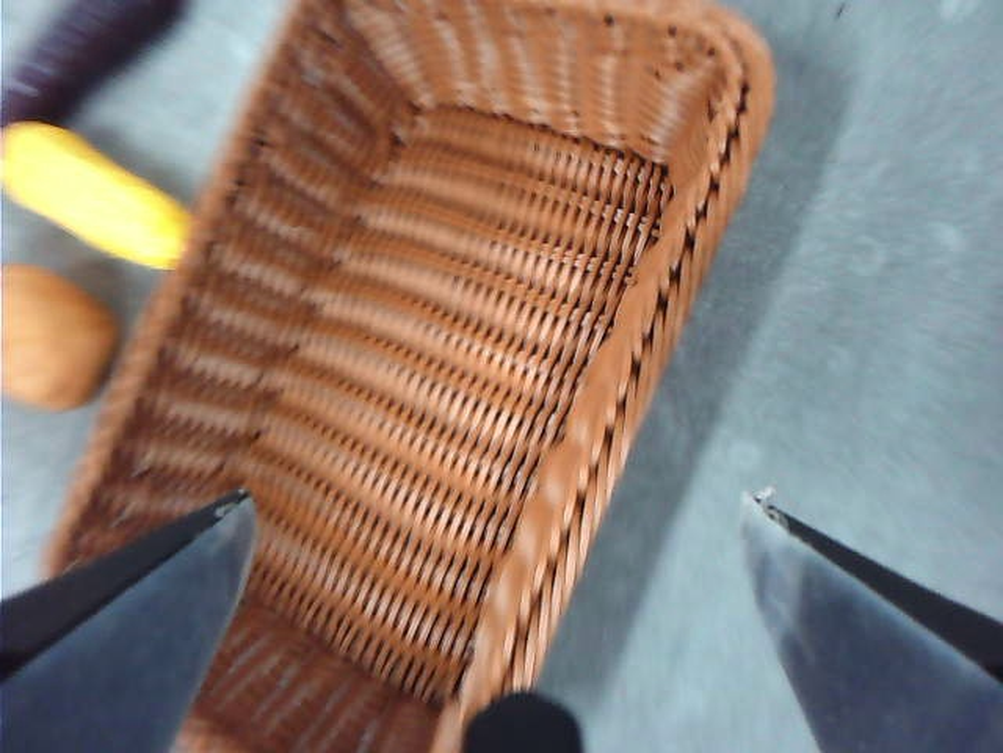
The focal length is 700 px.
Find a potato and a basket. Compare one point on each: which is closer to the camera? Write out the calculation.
Potato: at (47, 333), depth ≈ 31.4 cm
Basket: at (472, 347), depth ≈ 28.3 cm
Compare the depths: 28.3 < 31.4
Closer: basket
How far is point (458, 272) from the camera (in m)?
0.292
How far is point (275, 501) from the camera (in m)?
0.299
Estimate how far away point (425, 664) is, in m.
0.265
